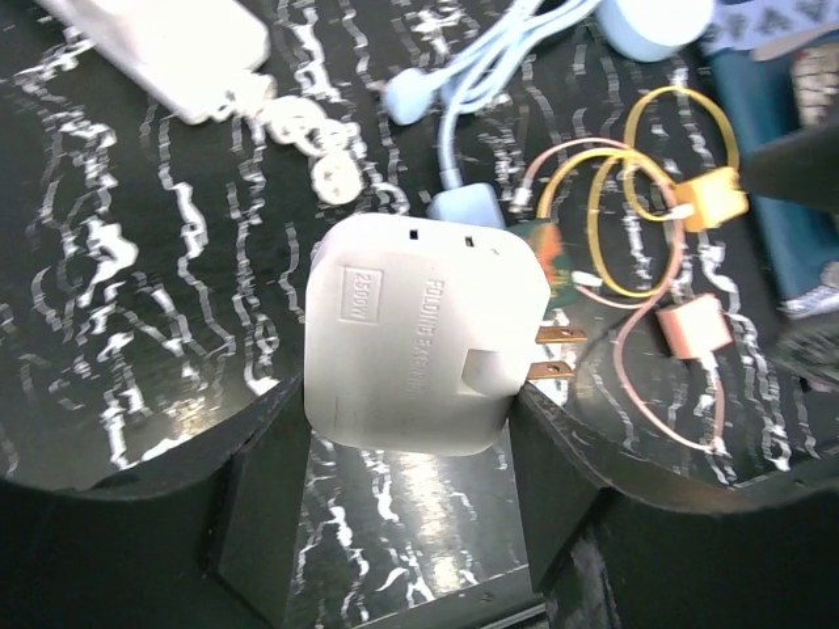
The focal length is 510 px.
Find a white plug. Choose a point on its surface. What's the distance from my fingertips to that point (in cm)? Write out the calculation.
Where the fingertips would meet: pixel (414, 385), depth ~ 14.9 cm
White plug: pixel (426, 308), depth ~ 11.6 cm
Ahead = object depth - fingertip depth = 11.6 - 14.9 = -3.3 cm
Right of the fingertips ~ 0.3 cm
Down from the fingertips ~ -2.2 cm
Total distance = sqrt(ahead**2 + right**2 + down**2) = sqrt((-3.3)**2 + 0.3**2 + (-2.2)**2) = 4.0 cm
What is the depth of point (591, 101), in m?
0.432
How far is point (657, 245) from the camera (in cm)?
43.5
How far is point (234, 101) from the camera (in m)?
0.346
